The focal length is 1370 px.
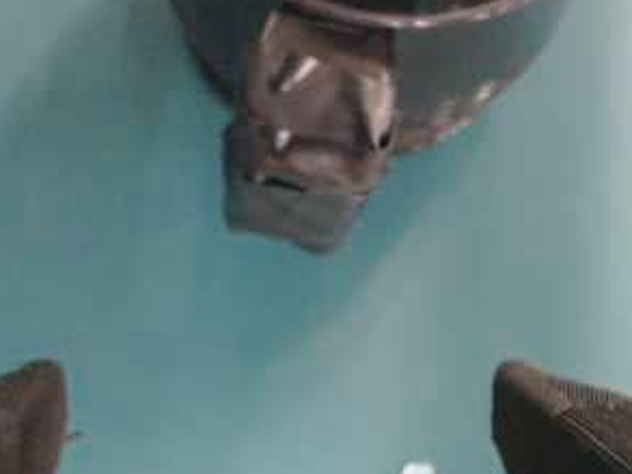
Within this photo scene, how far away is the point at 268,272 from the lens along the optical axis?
24.5 centimetres

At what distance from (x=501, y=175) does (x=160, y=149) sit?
0.06 m

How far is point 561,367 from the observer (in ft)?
0.80

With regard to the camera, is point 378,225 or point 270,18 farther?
point 378,225

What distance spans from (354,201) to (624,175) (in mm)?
83

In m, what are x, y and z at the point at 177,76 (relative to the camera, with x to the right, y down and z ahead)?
(-0.025, -0.029, 0.254)

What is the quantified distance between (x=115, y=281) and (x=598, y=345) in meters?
0.09

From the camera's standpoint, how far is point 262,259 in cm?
24.5

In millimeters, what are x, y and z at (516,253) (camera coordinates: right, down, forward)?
(36, 3, 249)

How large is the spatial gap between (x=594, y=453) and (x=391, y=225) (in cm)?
12.3

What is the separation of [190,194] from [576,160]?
71 mm

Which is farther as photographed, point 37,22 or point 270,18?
point 37,22

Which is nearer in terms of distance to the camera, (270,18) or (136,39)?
(270,18)

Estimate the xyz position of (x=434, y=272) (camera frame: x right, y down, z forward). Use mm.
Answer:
(21, 6, 247)

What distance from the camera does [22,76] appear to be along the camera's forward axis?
252 mm

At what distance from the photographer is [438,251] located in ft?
0.81

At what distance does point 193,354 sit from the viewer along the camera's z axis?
240 millimetres

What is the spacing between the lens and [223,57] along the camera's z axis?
0.22 meters

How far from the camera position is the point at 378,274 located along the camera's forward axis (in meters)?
0.25

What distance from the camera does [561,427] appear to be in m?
0.14

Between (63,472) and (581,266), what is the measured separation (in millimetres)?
99
